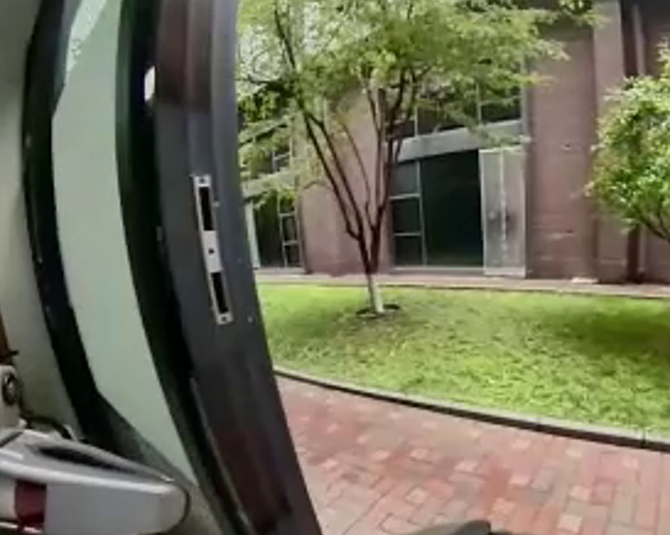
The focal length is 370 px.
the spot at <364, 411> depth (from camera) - 242.6 cm.
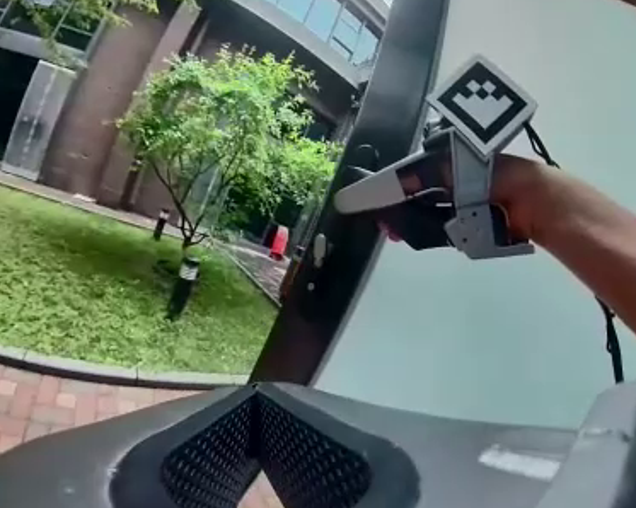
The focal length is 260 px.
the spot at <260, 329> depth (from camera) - 239.9 cm.
